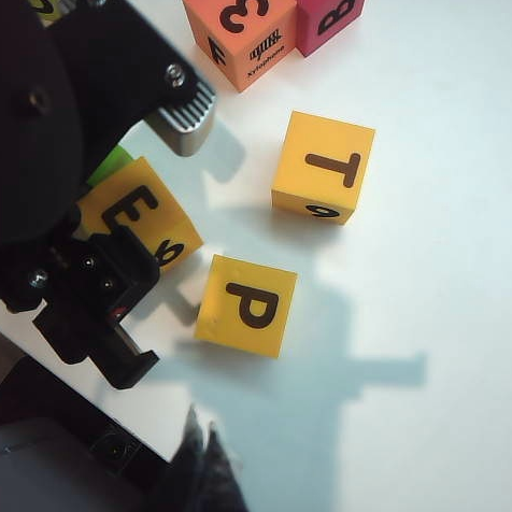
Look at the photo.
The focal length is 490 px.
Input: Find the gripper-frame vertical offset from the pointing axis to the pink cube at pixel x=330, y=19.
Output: Up by 4.3 centimetres.
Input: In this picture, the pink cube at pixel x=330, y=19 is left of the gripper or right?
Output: Right.
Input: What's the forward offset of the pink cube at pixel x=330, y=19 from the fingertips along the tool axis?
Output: 29.5 centimetres.
